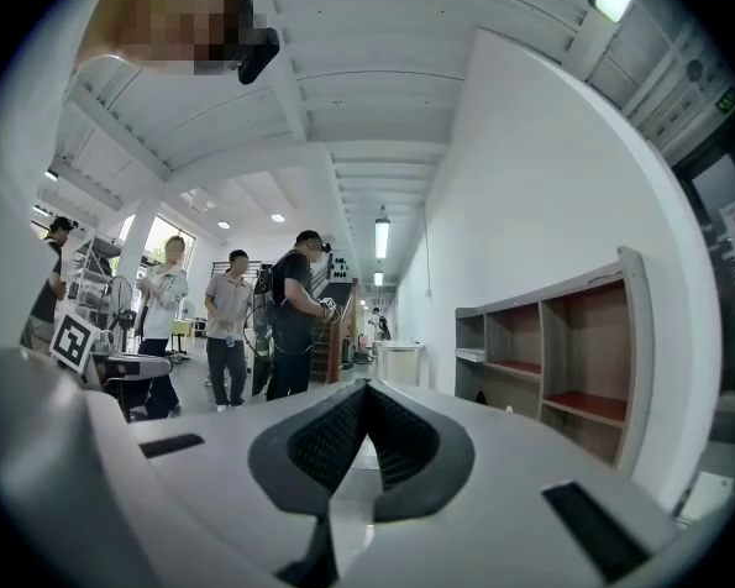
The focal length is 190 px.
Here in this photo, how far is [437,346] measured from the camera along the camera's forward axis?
1722 mm

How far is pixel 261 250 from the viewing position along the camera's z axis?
659.5 cm

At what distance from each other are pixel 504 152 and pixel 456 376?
1.195m

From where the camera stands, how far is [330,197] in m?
2.125

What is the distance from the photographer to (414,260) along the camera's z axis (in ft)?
9.925

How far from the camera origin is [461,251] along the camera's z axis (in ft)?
4.101

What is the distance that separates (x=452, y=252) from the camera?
1416mm

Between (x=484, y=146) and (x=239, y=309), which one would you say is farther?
(x=239, y=309)

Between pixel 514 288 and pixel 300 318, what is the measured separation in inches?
46.31

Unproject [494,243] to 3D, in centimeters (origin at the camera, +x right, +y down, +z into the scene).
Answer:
(65.3, -25.6, 82.7)

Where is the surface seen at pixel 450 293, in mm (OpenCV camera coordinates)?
(690, -4, 1474)

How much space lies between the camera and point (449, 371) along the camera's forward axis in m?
1.389

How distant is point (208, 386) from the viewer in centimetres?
185.2

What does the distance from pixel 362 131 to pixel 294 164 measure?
0.730 metres

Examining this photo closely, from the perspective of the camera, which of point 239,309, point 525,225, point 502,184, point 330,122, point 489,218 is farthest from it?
point 239,309

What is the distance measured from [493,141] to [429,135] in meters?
0.825

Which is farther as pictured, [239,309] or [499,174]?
[239,309]

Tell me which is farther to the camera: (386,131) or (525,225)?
(386,131)

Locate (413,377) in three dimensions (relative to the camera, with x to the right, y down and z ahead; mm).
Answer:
(479, 880, 1836)

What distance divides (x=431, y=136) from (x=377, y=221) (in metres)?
1.212

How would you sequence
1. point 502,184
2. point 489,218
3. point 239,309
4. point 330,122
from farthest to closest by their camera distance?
point 239,309 → point 330,122 → point 489,218 → point 502,184

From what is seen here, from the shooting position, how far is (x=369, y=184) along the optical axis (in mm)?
2147

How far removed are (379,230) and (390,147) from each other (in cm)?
120.1
